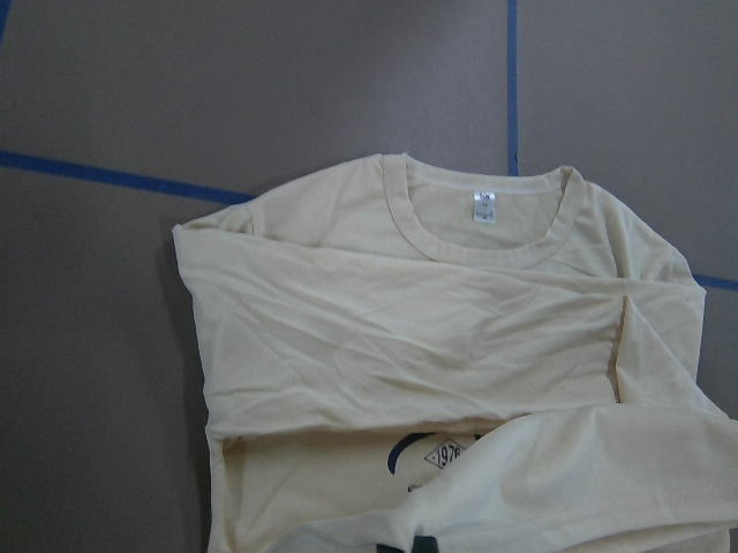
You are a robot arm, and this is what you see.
farther object (point (432, 316) | point (705, 168)): point (705, 168)
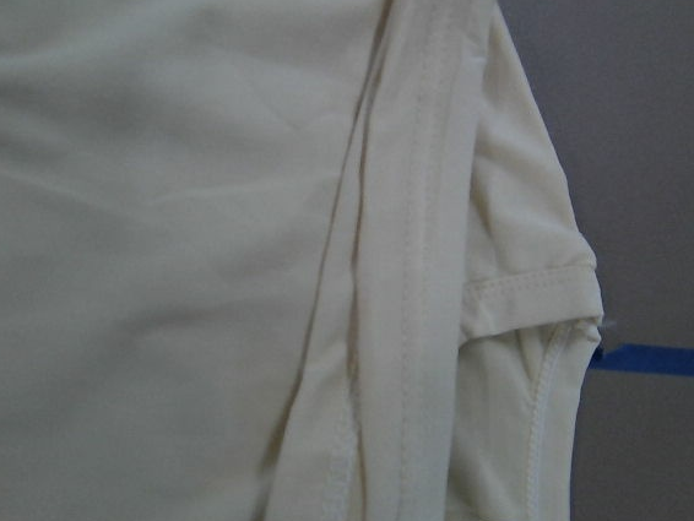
farther object (point (23, 446) | point (263, 39)): point (263, 39)
